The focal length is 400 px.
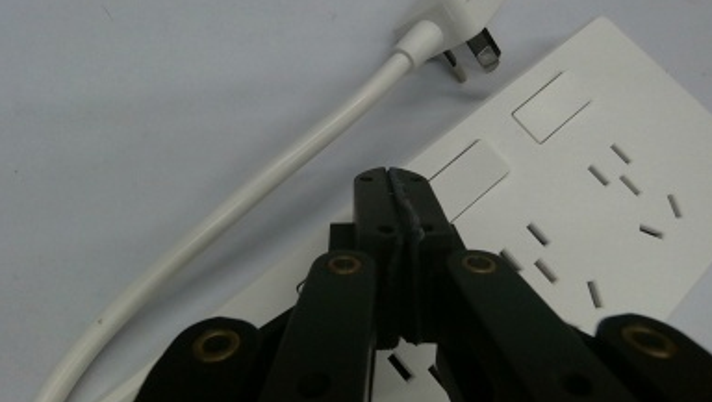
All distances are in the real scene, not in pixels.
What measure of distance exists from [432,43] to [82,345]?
0.463 feet

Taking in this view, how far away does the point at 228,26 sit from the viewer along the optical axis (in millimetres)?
159

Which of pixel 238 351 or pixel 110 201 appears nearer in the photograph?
pixel 238 351

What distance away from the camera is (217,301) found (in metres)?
0.129

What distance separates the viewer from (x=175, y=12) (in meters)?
0.159

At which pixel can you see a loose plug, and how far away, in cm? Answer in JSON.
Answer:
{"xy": [453, 21], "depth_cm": 13.2}

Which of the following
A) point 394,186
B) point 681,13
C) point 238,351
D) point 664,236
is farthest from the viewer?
point 681,13

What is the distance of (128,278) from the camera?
0.128 meters

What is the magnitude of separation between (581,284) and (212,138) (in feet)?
0.427

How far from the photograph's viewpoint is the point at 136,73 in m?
0.149

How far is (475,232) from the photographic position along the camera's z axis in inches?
4.65

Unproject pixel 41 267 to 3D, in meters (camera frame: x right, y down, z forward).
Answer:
(-0.099, 0.021, 0.126)

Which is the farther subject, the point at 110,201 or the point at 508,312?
the point at 110,201

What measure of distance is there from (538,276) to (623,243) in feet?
0.104

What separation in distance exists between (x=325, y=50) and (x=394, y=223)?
0.103 m

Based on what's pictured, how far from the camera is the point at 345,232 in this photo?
3.49 inches

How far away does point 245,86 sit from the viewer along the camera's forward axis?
153mm

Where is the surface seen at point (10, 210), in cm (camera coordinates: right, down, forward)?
(-11.2, 0.3, 13.0)
